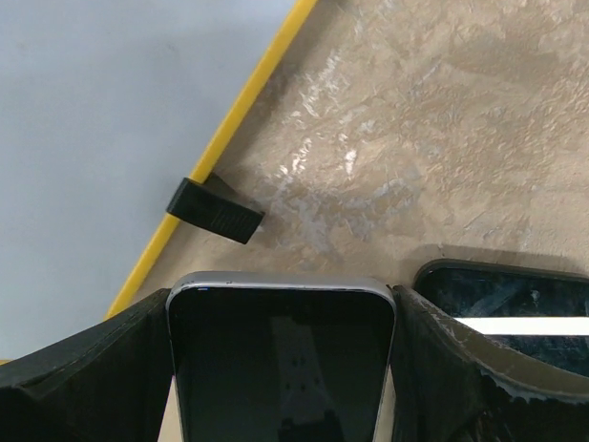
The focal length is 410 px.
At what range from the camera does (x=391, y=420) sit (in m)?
0.17

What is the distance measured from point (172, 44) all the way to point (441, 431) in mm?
119

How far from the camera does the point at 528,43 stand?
14.1 centimetres

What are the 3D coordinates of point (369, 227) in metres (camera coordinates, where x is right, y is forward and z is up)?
(0.030, 0.161, -0.003)

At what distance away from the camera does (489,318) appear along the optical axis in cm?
15.0

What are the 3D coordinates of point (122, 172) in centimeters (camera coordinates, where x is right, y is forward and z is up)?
(-5.3, 12.7, 1.5)

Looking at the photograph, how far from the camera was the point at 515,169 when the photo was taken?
148 millimetres

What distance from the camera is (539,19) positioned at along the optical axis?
0.14m

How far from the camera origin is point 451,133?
15.0 centimetres

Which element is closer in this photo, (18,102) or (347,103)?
(18,102)

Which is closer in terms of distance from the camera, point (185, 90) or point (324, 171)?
point (185, 90)

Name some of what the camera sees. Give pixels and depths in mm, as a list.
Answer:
- ribbed black clip [216,211]: 136 mm
- whiteboard [40,117]: 107 mm
- silver-rimmed phone [279,376]: 134 mm
- black-rimmed phone [517,298]: 147 mm

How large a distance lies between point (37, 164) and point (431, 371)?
116mm

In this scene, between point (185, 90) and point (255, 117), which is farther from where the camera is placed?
point (255, 117)

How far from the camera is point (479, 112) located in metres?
0.15

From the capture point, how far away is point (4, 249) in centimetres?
12.1

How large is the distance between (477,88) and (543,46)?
2.5 centimetres

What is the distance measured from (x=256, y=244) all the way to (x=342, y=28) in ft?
0.29
